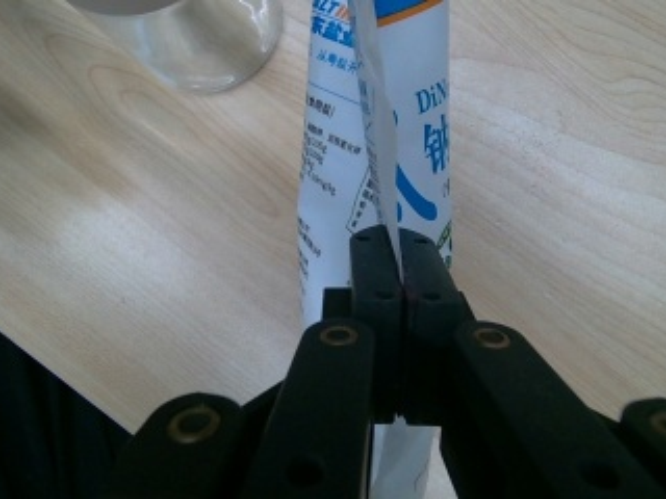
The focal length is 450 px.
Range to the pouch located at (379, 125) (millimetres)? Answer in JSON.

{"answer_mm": 96}

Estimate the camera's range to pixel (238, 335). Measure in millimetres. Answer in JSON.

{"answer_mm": 229}

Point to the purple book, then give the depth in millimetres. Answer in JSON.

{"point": null, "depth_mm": null}

